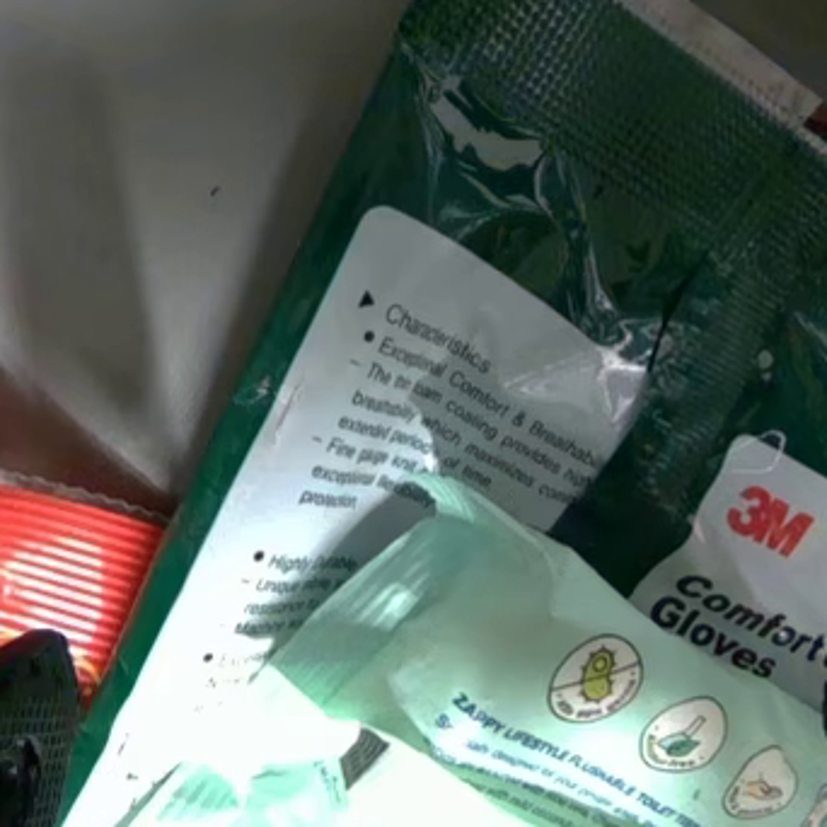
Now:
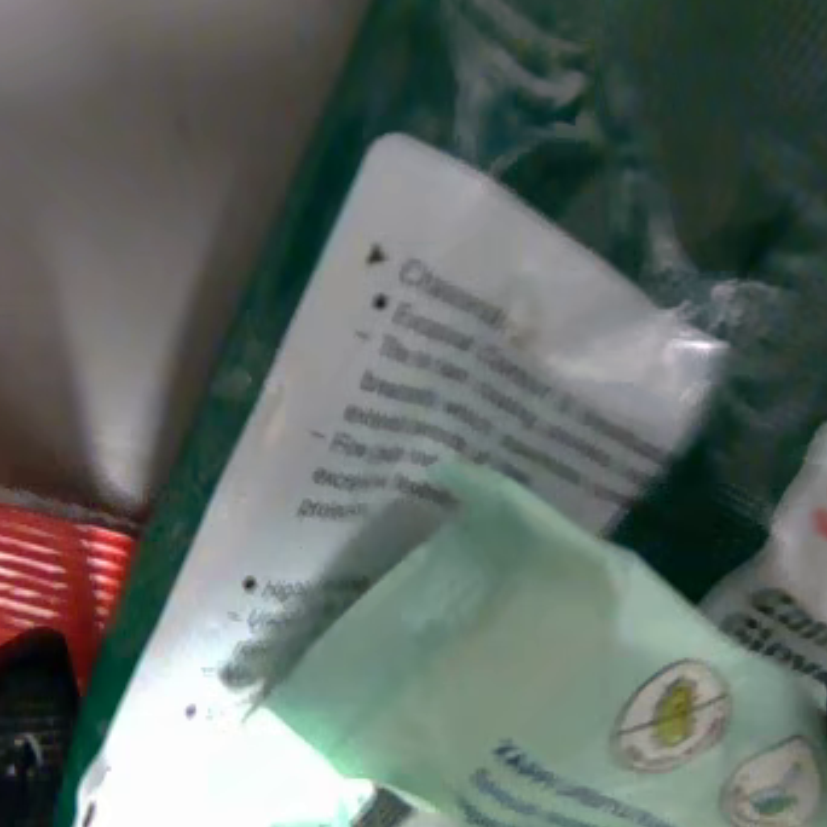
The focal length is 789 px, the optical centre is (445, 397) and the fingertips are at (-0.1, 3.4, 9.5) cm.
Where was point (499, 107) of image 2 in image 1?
[466, 184]
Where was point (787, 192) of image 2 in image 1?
[698, 250]
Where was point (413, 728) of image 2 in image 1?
[389, 683]
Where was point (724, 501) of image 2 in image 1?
[651, 501]
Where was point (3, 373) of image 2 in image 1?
[68, 386]
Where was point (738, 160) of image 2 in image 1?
[658, 224]
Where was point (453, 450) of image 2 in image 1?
[427, 456]
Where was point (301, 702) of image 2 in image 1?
[298, 662]
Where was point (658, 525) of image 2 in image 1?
[595, 520]
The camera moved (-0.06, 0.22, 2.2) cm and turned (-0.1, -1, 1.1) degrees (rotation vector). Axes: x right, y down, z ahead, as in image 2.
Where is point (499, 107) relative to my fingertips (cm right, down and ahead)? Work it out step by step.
Match in image 1: (466, 184)
Lens distortion: small
Corrected for the turn = (466, 184) rotated by (0.1, 1, -1.1) degrees = (476, 182)
Disparity in y = 182 - 107 = 75 px
Pixels from centre = 182 - 397 = -215 px
Depth = (focal length × move down - pixels from centre × move ahead) / disparity = (789 × 0.22 - (-215) × 2.2) / 75 = (173.58 - (-473)) / 75 = 646.58 / 75 = 8.6 cm
Right of the camera = (x - centre x) × depth / focal length = (499 - 445) × 8.6 / 789 = 0.6 cm
Down from the camera = (y - centre y) × depth / focal length = (107 - 397) × 8.6 / 789 = -3.2 cm
From the fingertips = (right, down, depth) - fingertips = (0.6, -3.2, 8.6) - (-0.1, 3.4, 9.5) = (0.7, -6.6, -0.9) cm
Between the fingers? no
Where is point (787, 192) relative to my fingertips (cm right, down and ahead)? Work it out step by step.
Match in image 1: (698, 250)
Lens distortion: small
Corrected for the turn = (698, 250) rotated by (0.1, 1, -1.1) degrees = (710, 243)
Disparity in x = 710 - 787 = -77 px
Pixels from centre = 710 - 445 = 265 px
Depth = (focal length × move right - pixels from centre × move ahead) / disparity = (789 × (-0.06) - 265 × 2.2) / (-77) = (-47.34 - 583) / (-77) = -630.34 / (-77) = 8.2 cm
Right of the camera = (x - centre x) × depth / focal length = (787 - 445) × 8.2 / 789 = 3.6 cm
Down from the camera = (y - centre y) × depth / focal length = (192 - 397) × 8.2 / 789 = -2.1 cm
From the fingertips = (right, down, depth) - fingertips = (3.6, -2.1, 8.2) - (-0.1, 3.4, 9.5) = (3.7, -5.5, -1.3) cm
Between the fingers? no
